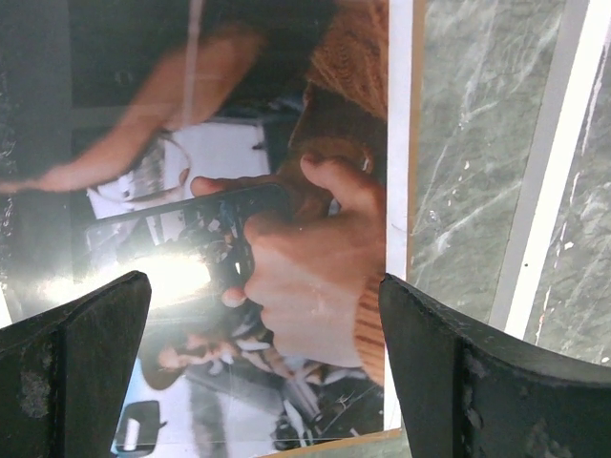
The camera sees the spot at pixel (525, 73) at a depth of 306 mm.
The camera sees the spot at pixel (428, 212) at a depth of 319 mm.
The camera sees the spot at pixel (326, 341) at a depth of 327 mm.
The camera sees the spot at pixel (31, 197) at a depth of 246 mm.
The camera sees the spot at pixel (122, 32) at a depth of 231 mm.
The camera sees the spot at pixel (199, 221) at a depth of 276 mm.
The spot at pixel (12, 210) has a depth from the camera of 246 mm.
